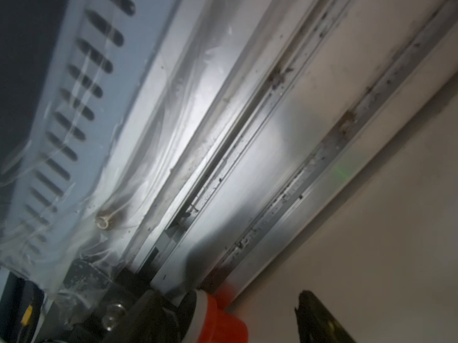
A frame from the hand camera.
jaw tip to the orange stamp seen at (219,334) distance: 1.6 centimeters
